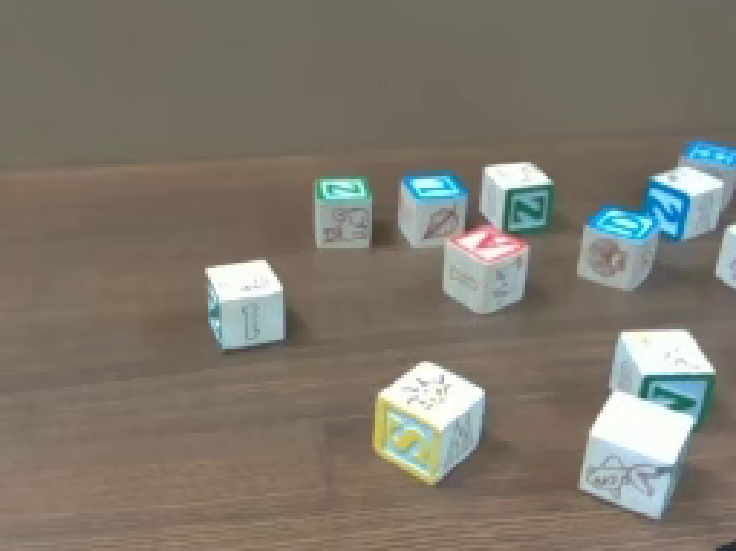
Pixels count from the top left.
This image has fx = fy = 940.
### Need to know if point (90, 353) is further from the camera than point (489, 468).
yes

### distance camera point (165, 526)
Close to 33.5 cm.

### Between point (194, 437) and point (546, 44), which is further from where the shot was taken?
Point (546, 44) is further.

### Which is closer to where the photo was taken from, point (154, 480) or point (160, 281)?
Point (154, 480) sits closer.

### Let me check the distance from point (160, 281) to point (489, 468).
Somewhere around 20.7 cm.

